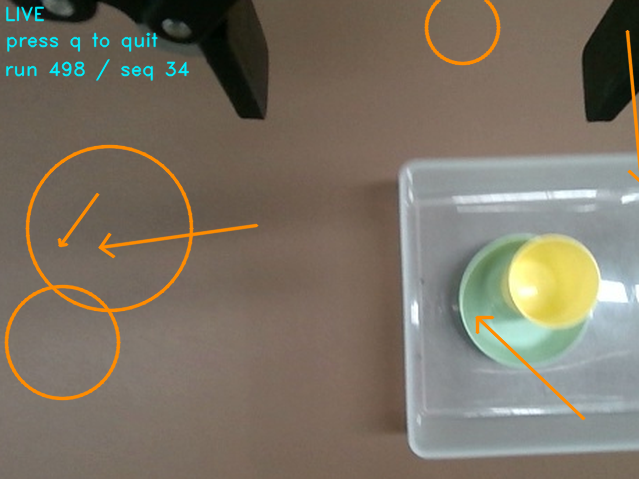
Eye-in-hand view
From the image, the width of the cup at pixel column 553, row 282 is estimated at 7.5 centimeters.
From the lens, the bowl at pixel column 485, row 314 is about 53.6 centimeters away.
